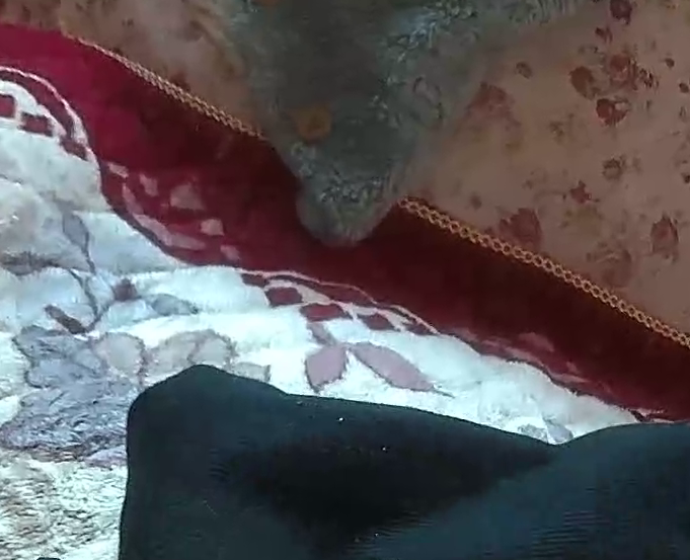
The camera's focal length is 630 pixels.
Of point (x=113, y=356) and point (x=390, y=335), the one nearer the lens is point (x=113, y=356).
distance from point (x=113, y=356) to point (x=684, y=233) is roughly 16.3 inches
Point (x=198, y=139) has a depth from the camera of 18.0 inches.
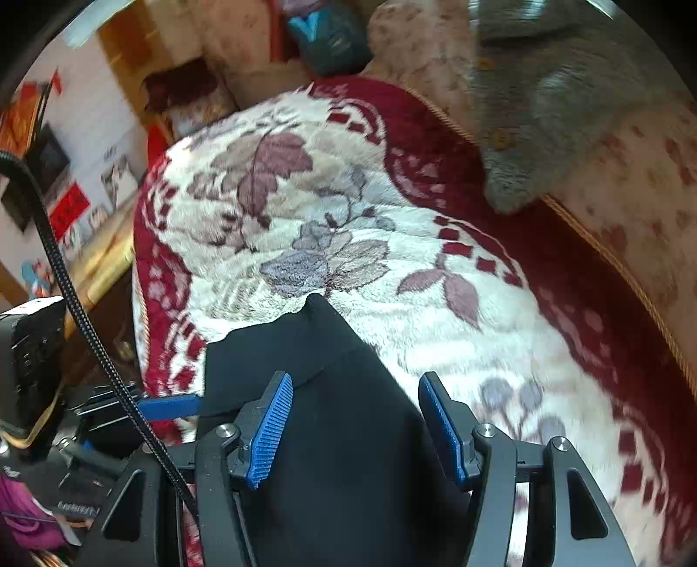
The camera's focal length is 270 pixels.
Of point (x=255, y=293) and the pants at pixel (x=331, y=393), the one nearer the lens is the pants at pixel (x=331, y=393).
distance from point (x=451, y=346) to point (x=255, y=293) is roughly 7.1 inches
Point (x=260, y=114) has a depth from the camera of 14.6 inches.
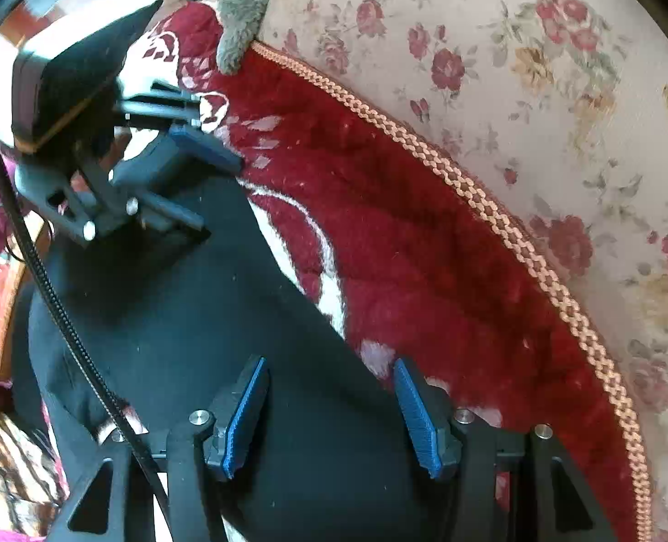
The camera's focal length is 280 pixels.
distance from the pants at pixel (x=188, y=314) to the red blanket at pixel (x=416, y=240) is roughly 5.0 inches
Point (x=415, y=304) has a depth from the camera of 4.9 inches.
